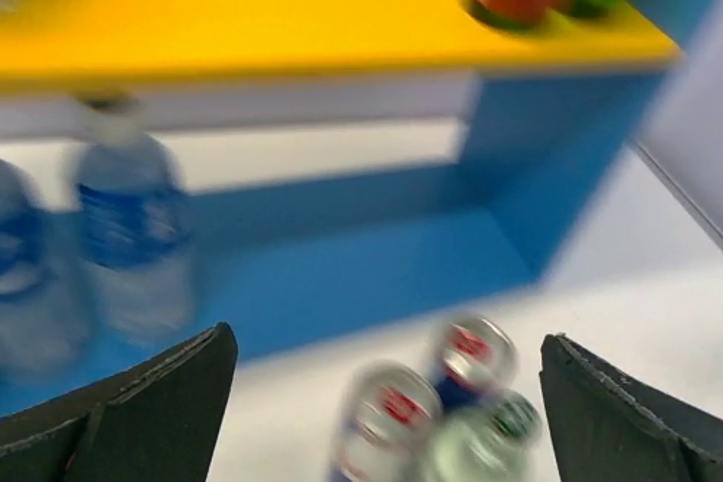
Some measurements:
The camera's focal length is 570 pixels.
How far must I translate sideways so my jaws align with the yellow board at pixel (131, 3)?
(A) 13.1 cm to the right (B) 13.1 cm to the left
B

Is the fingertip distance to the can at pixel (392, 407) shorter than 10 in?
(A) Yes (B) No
A

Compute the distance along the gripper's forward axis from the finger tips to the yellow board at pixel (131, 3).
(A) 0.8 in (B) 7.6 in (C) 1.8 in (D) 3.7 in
B

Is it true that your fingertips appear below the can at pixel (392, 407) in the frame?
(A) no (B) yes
A

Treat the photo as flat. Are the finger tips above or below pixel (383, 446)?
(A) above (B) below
A

